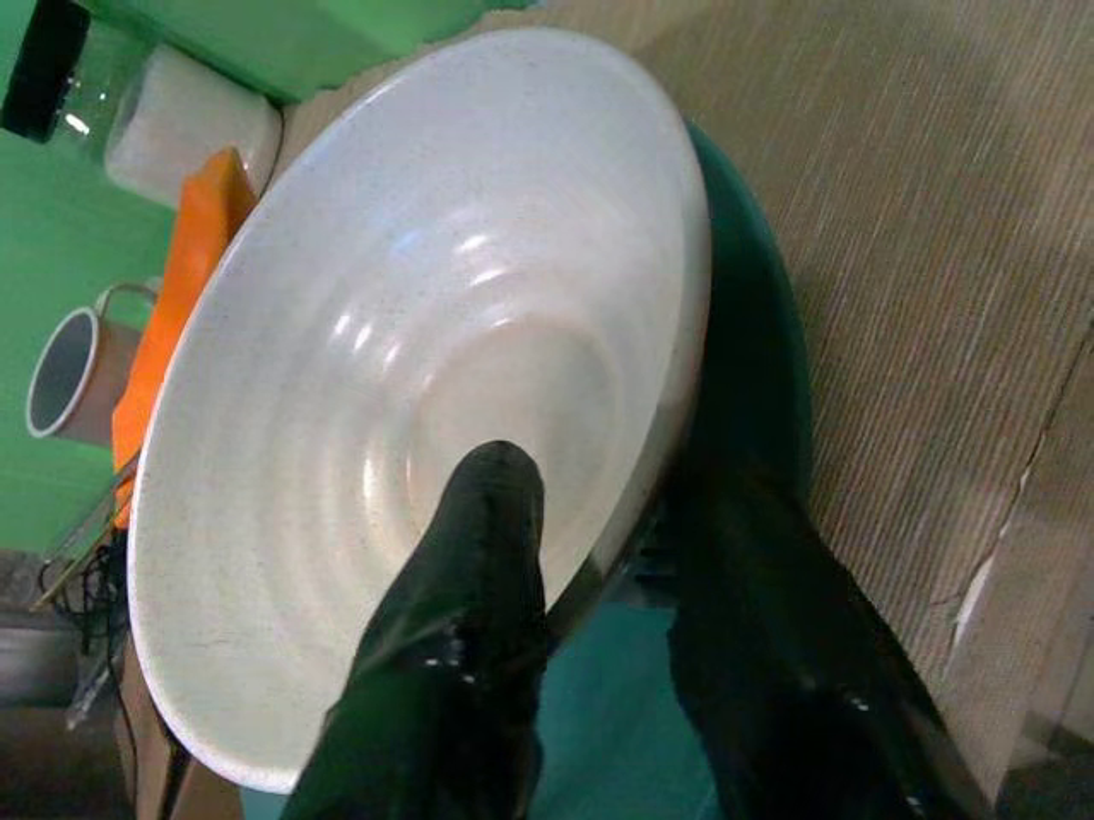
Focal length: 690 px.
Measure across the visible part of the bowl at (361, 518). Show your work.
Actual size ≈ 14.2 cm
Endpoints: (225, 774), (611, 48)
Apparent size = √((611 − 225)² + (774 − 48)²) = 822 px
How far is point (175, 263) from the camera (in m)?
0.367
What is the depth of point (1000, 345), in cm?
11.8
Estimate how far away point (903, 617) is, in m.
0.114
